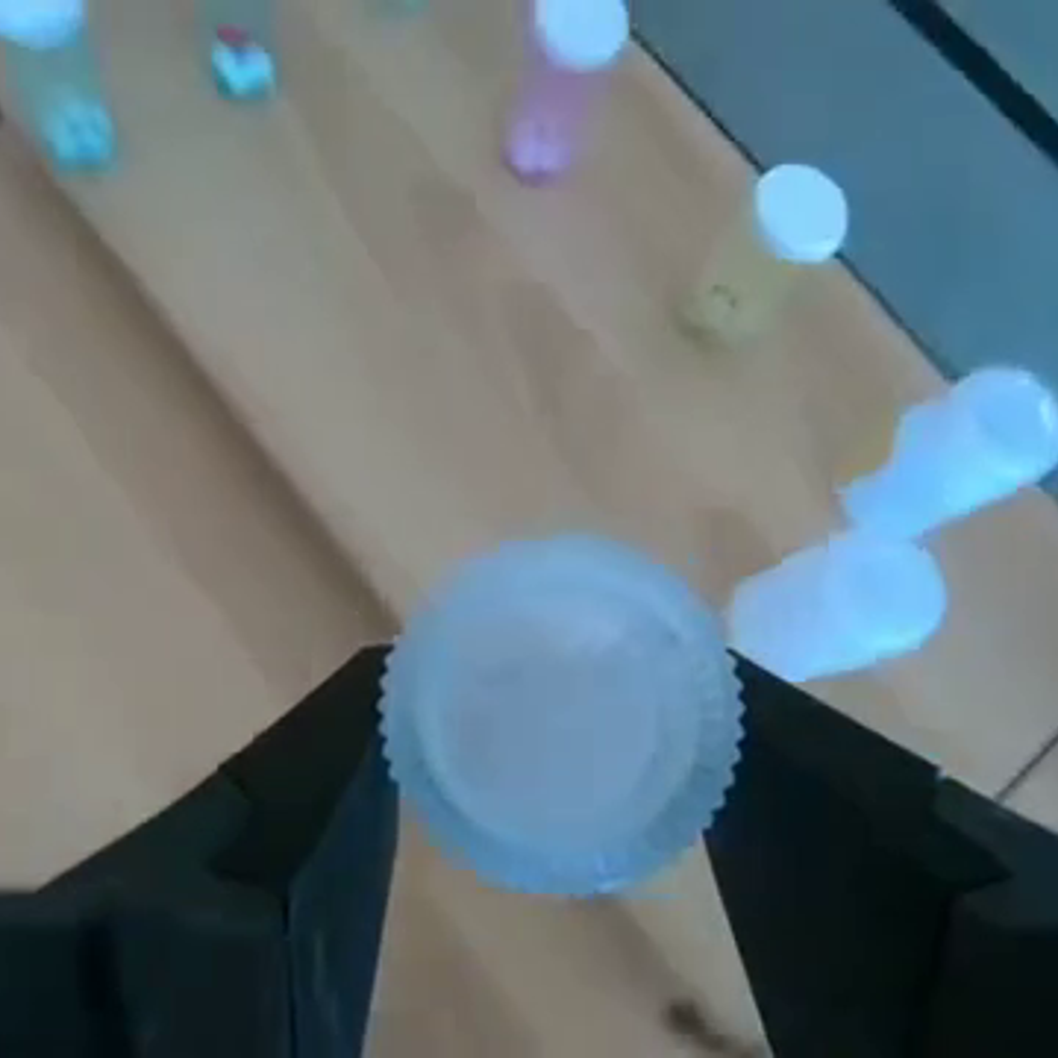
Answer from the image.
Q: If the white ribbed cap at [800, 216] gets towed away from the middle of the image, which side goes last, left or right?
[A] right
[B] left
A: B
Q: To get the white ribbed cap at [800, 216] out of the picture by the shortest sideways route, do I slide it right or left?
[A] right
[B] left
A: A
